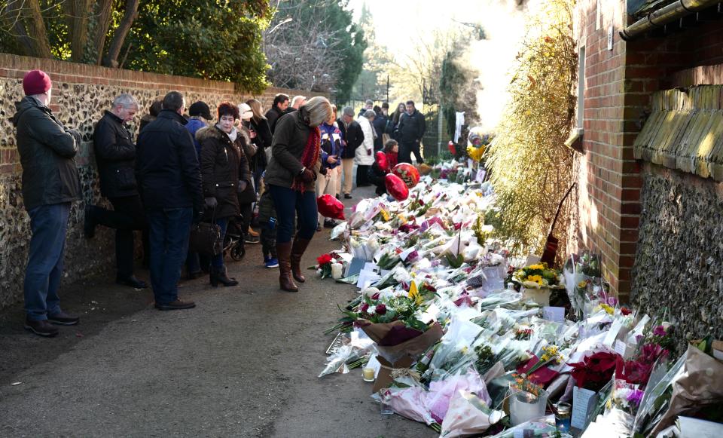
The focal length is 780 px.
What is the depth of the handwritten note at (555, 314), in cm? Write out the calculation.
Endpoints: (542, 313), (565, 314)
True size ≈ 17.3 cm
Size in the image = √((565 − 542)² + (314 − 313)²) = 23 px
Distance = focal length × true size / size in the image = 780 × 17.3 / 23 = 586.7 cm
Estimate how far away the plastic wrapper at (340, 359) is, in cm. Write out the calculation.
Endpoints: (317, 377), (358, 349)
True size ≈ 38.3 cm
Size in the image = √((358 − 317)² + (377 − 349)²) = 50 px
Distance = focal length × true size / size in the image = 780 × 38.3 / 50 = 597.5 cm
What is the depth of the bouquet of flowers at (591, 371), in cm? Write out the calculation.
Endpoints: (568, 365), (617, 365)
True size ≈ 26.8 cm
Size in the image = 617 − 568 = 49 px
Distance = focal length × true size / size in the image = 780 × 26.8 / 49 = 426.6 cm
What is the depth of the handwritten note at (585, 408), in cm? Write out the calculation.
Endpoints: (585, 388), (578, 429)
True size ≈ 22.5 cm
Size in the image = √((585 − 578)² + (429 − 388)²) = 42 px
Distance = focal length × true size / size in the image = 780 × 22.5 / 42 = 417.9 cm
